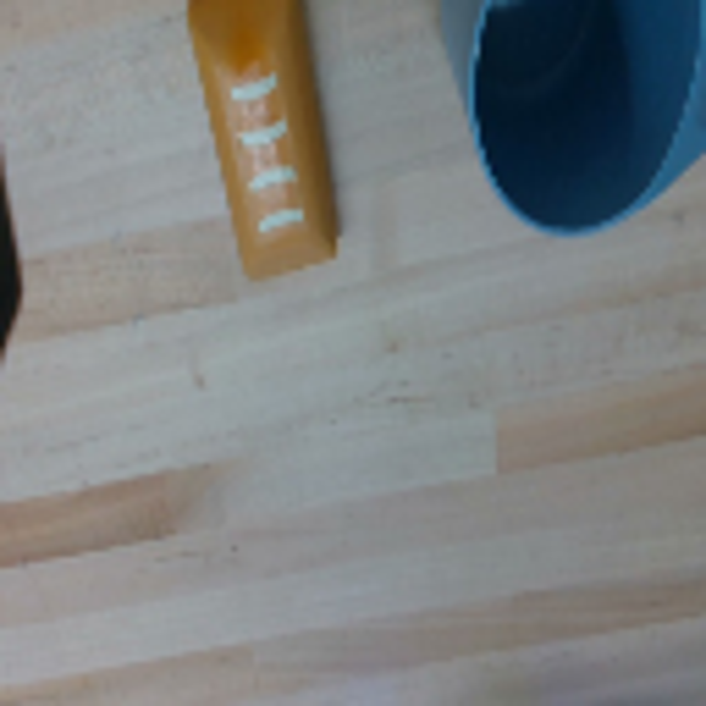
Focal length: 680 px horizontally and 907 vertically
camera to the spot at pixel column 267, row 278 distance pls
about 14.1 inches
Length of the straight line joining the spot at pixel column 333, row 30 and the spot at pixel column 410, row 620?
about 11.0 inches
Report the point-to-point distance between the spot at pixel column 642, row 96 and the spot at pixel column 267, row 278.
about 7.4 inches
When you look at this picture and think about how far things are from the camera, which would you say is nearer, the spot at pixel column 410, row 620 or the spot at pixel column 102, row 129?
the spot at pixel column 102, row 129
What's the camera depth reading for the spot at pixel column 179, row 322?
about 14.5 inches
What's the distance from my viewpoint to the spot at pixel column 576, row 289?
about 14.3 inches
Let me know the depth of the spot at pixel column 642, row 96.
about 10.5 inches
